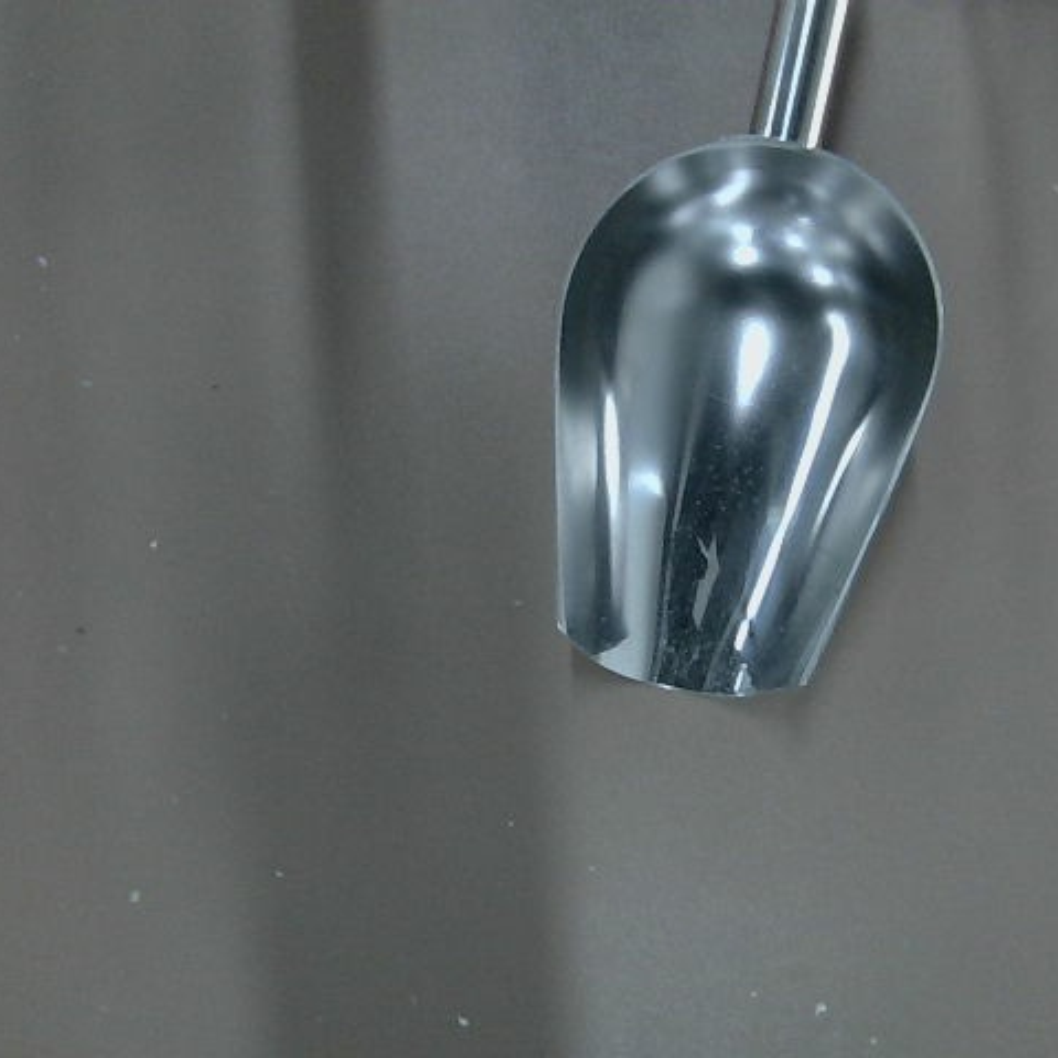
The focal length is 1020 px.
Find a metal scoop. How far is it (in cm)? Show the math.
Pixel: (750, 342)
Edges: (564, 325), (934, 362)
Apparent size = √((934 - 564)² + (362 - 325)²) = 372 px
True size ≈ 9.7 cm
Depth = focal length · true size / apparent size = 1020 · 9.7 / 372 = 26.6 cm
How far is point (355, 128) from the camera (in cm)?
30.5
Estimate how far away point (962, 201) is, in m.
0.30
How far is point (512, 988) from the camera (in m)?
0.30
